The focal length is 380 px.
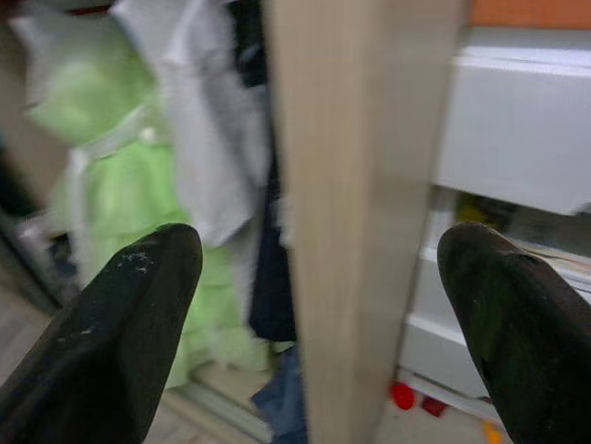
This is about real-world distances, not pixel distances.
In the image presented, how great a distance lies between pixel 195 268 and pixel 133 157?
20.68 inches

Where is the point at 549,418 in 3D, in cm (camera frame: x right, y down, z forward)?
(4.1, 3.2, 6.1)

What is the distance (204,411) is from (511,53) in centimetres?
84.2

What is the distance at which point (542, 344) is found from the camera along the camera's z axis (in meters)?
0.06

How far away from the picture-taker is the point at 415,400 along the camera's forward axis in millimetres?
783

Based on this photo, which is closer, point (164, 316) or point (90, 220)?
point (164, 316)

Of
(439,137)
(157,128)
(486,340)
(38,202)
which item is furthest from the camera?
(38,202)

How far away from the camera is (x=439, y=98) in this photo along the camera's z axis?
1.139 ft

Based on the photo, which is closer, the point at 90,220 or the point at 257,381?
the point at 90,220

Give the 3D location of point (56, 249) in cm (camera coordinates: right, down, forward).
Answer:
(-50.2, 5.7, 79.8)

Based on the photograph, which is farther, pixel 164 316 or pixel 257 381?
pixel 257 381

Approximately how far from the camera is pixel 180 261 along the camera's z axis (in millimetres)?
82

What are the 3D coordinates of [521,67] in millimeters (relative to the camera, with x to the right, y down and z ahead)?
(197, -134, 328)

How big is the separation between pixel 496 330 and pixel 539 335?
12 millimetres

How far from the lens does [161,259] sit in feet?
0.24

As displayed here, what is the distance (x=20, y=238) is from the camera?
2.793 feet

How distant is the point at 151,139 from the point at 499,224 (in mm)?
492

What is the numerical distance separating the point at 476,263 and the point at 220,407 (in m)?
0.86

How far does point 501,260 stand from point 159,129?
21.73 inches

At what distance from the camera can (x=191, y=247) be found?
92 mm

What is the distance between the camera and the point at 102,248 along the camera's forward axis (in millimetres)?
592

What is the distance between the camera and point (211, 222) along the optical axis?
0.47 m

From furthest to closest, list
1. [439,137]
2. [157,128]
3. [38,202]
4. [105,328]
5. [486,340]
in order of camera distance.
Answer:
[38,202]
[157,128]
[439,137]
[486,340]
[105,328]
